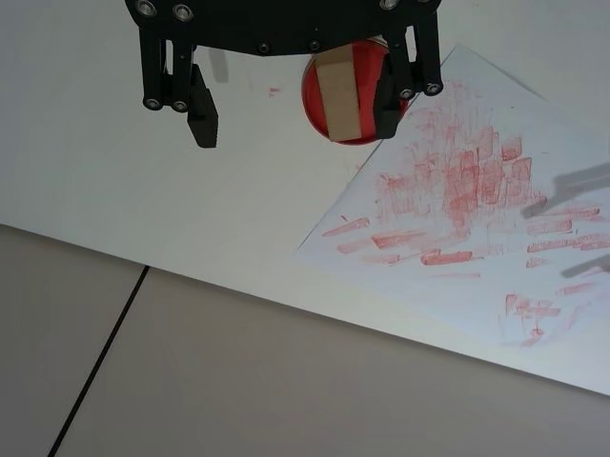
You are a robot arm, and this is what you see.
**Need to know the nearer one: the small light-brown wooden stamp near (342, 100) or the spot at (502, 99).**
The nearer one is the small light-brown wooden stamp near (342, 100).

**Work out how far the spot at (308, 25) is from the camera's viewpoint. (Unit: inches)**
Roughly 4.1 inches from the viewpoint.

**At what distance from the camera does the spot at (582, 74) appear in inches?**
Depth: 8.5 inches.

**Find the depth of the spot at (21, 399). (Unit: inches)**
It's 10.4 inches away.

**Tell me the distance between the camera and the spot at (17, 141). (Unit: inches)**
Close to 11.2 inches.

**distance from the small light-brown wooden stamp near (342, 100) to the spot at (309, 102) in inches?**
About 2.0 inches, straight-line.

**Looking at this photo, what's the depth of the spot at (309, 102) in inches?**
Roughly 9.4 inches.

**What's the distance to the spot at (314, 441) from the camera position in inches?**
12.4 inches, roughly.

